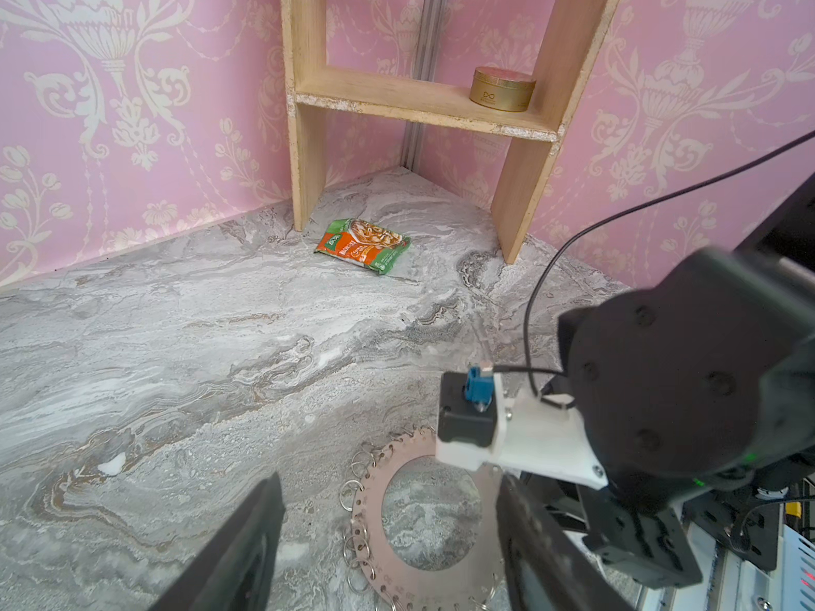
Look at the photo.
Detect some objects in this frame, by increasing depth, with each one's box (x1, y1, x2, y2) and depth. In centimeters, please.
wooden shelf: [295, 66, 559, 142], 51.9 cm
round gold tin: [469, 66, 535, 112], 53.5 cm
green orange food packet: [315, 219, 410, 274], 60.0 cm

